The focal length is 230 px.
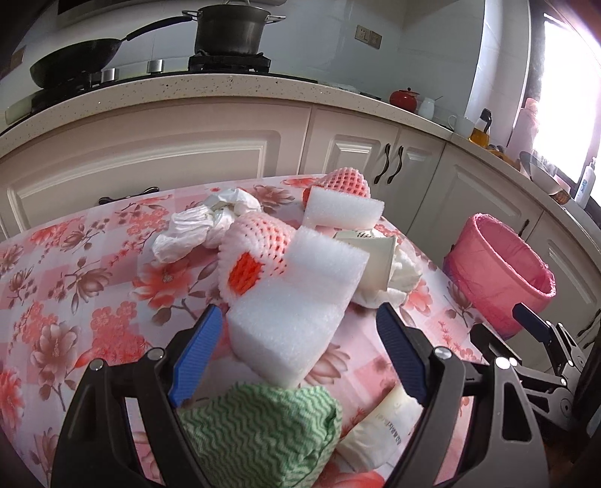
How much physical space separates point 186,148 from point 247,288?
12.47 inches

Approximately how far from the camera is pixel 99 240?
0.23 m

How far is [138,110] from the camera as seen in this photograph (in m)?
0.25

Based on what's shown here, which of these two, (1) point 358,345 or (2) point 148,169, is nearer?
(1) point 358,345

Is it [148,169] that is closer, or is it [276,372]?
[276,372]

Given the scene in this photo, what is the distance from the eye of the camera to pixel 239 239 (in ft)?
0.55

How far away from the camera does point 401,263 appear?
0.24 m

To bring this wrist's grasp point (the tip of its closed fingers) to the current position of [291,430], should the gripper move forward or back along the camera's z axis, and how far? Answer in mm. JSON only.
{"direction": "back", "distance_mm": 25}

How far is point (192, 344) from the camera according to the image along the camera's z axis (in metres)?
0.08

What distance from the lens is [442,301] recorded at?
0.27 m

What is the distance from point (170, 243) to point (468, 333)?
14.29 inches

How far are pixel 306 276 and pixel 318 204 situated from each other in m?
0.13

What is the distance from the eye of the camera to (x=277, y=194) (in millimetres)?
395

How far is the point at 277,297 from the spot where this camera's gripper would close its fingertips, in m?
0.02

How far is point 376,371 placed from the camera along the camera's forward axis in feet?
0.60

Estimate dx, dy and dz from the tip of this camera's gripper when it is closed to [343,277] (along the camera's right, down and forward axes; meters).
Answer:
(0.028, -0.016, 0.012)

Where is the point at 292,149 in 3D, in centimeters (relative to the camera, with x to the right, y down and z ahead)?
(-1.4, -20.4, 45.4)

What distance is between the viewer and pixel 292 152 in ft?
1.51

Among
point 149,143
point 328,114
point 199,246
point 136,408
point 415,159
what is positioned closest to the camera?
point 136,408

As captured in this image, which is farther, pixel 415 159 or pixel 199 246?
pixel 415 159

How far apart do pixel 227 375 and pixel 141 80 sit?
0.39m

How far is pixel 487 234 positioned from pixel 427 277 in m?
0.26

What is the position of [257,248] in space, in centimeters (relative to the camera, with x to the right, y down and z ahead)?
(-3.0, 0.1, 16.5)

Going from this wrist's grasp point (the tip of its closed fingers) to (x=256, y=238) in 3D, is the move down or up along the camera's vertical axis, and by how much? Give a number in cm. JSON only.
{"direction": "up", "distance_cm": 4.1}

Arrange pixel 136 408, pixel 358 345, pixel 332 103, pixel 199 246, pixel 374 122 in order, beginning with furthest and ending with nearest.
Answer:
1. pixel 374 122
2. pixel 332 103
3. pixel 199 246
4. pixel 358 345
5. pixel 136 408

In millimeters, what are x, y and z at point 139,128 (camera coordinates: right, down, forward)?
(-261, -195, 276)

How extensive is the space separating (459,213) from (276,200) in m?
0.71
